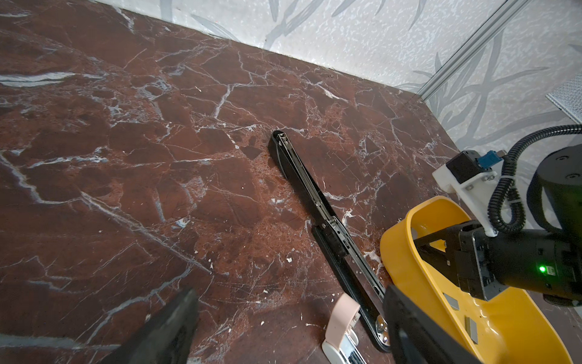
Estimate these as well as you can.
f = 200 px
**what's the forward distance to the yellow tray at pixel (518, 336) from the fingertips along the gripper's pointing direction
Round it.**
10 cm.

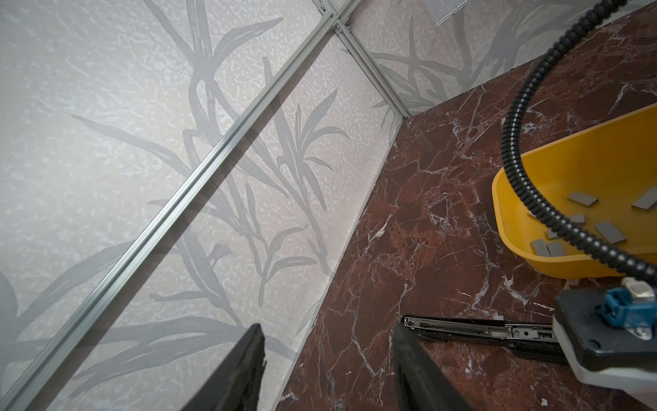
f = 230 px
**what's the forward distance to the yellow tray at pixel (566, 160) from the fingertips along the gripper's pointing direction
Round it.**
24 cm.

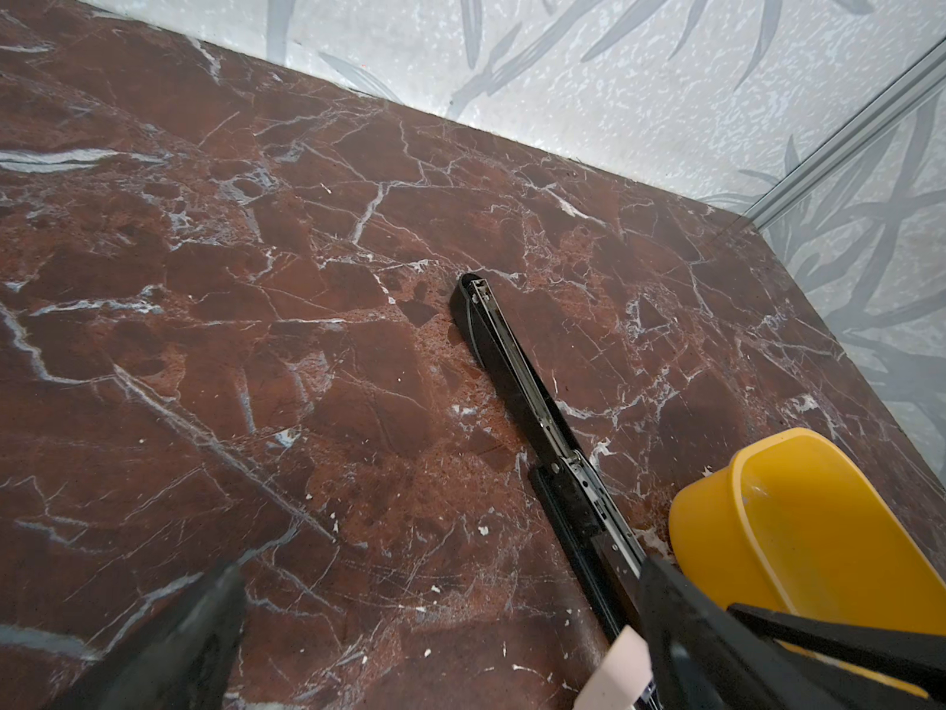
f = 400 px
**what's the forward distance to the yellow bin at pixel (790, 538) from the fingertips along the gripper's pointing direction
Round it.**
16 cm.

